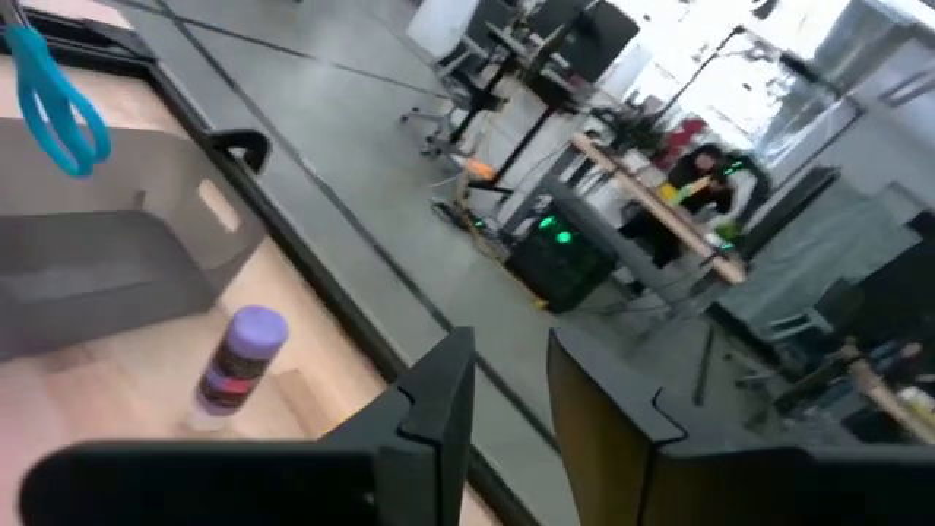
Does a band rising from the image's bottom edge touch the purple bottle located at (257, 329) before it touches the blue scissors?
Yes
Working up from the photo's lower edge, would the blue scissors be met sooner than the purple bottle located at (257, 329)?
No
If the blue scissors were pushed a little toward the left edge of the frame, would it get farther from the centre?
Yes
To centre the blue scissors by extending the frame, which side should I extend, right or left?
Left
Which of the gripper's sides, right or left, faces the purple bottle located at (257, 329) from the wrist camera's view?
Left
